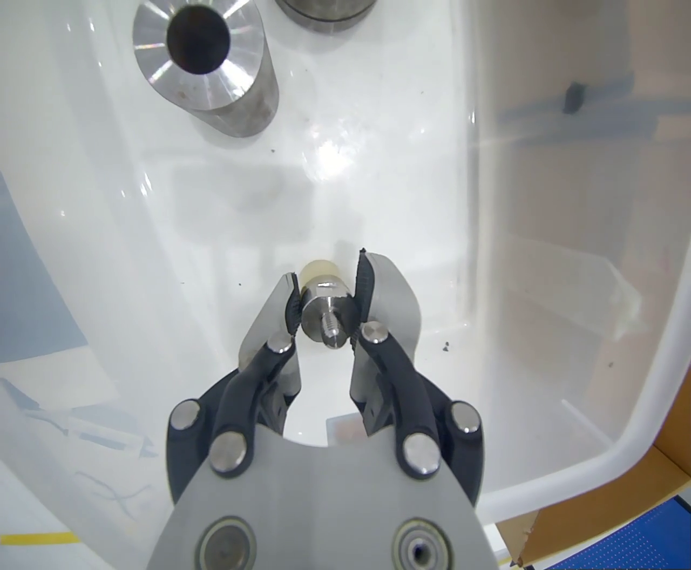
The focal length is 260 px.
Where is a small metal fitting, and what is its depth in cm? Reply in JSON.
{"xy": [330, 313], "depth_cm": 10.5}
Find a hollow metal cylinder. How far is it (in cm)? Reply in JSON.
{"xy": [205, 56], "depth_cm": 7.6}
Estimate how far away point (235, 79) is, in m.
0.074
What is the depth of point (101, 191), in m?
0.124
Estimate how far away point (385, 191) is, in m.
0.137
